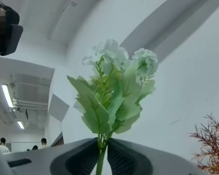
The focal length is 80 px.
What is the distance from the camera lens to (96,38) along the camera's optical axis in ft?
2.02

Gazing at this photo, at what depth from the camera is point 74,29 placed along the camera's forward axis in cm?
144.7

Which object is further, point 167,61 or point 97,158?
point 167,61

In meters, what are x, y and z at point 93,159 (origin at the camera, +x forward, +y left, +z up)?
(0.072, 0.019, -0.090)

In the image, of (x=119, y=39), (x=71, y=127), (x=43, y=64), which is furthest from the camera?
(x=43, y=64)

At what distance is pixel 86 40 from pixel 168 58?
31.16 inches

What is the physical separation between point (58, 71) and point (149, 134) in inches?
42.26

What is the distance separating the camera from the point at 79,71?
694 mm

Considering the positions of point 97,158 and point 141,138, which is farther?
point 141,138

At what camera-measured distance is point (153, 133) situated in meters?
0.32

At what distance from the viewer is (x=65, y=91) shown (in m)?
0.71

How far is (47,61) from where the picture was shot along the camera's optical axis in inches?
37.10

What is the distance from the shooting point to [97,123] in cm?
9.2

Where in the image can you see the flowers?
(116, 88)

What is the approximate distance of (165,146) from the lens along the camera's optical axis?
261mm

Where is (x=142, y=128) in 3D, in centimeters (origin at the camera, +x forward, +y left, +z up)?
(36.6, -18.4, -21.4)

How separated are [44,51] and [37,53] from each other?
0.541 feet

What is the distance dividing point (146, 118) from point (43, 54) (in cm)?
152.6
